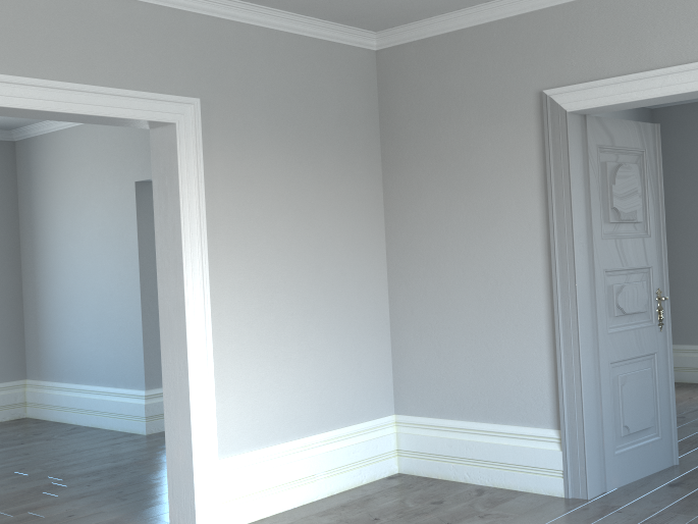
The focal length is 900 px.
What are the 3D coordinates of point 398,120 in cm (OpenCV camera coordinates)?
(31, -88, 558)

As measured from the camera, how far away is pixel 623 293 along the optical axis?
502cm

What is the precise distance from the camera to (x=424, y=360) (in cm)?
551

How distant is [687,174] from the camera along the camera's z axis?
8.39m

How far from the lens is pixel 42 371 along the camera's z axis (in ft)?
28.6

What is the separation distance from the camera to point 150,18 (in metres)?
4.49

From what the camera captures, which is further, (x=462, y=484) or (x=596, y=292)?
(x=462, y=484)

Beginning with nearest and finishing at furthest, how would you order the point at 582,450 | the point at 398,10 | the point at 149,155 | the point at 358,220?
1. the point at 582,450
2. the point at 398,10
3. the point at 358,220
4. the point at 149,155

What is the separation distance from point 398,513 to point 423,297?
4.41ft

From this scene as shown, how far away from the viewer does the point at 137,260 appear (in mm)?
7575

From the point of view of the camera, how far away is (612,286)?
197 inches

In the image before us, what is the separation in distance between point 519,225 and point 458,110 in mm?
798

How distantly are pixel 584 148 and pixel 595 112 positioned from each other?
20cm

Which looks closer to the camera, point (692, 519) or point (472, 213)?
point (692, 519)

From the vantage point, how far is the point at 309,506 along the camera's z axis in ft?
16.5

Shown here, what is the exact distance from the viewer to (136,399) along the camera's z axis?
25.0ft

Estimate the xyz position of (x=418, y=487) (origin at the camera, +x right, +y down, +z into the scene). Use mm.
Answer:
(404, 1308, 5246)

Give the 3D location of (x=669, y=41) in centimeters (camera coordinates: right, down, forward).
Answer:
(158, -109, 436)

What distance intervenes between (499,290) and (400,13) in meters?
1.68

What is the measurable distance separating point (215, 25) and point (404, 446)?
2.72 meters

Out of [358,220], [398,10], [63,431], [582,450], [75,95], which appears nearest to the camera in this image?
[75,95]

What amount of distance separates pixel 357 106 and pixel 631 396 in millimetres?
2364
